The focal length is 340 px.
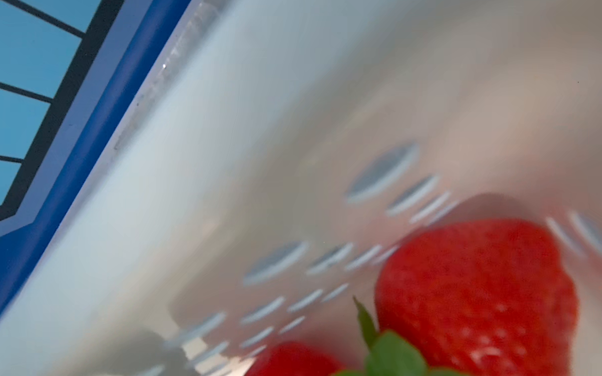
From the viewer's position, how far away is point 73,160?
7.45 inches

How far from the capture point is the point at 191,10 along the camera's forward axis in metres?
0.16

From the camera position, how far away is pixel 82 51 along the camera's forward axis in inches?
6.19

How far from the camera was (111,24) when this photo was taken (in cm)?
15.8

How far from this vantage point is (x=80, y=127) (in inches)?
7.09

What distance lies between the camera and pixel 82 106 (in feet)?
0.57

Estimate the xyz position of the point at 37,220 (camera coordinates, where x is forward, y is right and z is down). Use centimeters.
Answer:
(20.2, -16.3, 1.9)

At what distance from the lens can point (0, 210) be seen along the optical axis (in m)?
0.18

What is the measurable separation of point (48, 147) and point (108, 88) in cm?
4.4

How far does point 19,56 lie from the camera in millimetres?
143

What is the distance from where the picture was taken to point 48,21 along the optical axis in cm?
14.2

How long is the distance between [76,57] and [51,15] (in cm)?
1.9

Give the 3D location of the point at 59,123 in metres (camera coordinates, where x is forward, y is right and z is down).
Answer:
(0.172, -0.125, -0.031)

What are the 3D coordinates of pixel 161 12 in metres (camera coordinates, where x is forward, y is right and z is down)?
(0.164, -0.067, -0.077)
